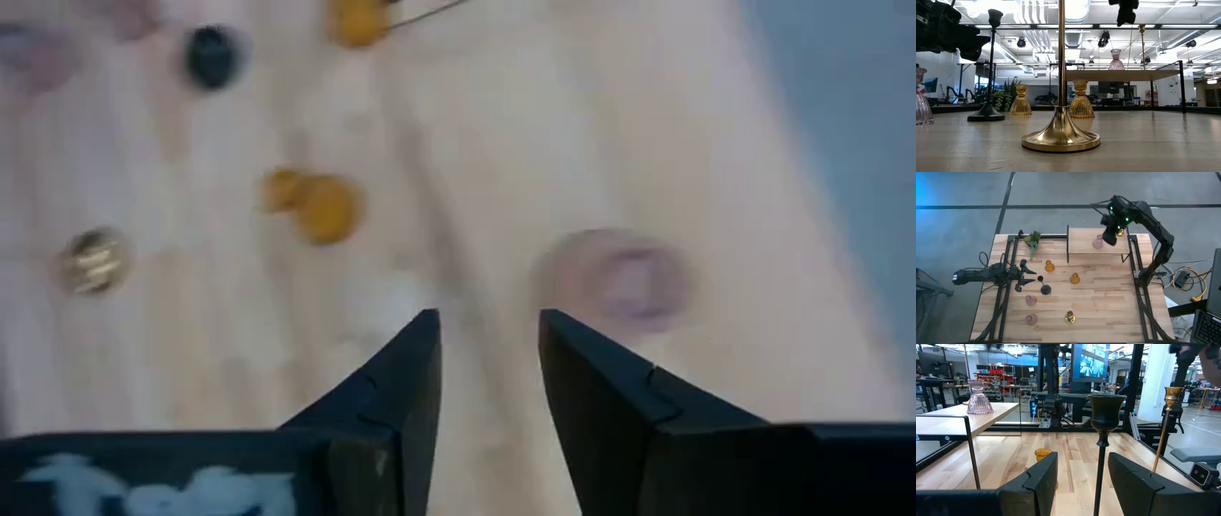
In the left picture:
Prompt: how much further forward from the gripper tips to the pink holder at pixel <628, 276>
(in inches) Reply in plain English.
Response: The fingertips would draw level with the pink holder at pixel <628, 276> after a forward move of 11.0 inches.

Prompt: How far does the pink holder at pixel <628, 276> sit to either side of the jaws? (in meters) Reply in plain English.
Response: Compared with the fingertips, the pink holder at pixel <628, 276> sits off to the side by 0.140 meters right.

